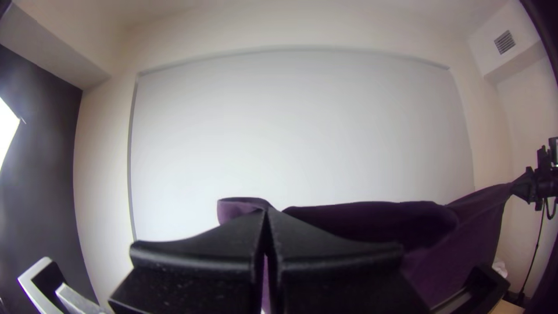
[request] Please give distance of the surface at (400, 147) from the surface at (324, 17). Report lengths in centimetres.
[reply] roughly 74.5 centimetres
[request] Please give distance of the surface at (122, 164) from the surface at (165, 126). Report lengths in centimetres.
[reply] roughly 32.0 centimetres
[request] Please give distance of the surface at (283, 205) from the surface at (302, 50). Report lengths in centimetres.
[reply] roughly 68.4 centimetres
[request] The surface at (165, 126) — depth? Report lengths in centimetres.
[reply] roughly 82.3 centimetres
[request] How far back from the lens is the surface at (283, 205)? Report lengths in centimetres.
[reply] roughly 74.4 centimetres
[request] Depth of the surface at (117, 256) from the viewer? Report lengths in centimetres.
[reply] roughly 77.6 centimetres
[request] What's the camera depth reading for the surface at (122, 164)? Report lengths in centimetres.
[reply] roughly 82.7 centimetres
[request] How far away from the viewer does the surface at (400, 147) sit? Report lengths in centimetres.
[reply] roughly 72.8 centimetres
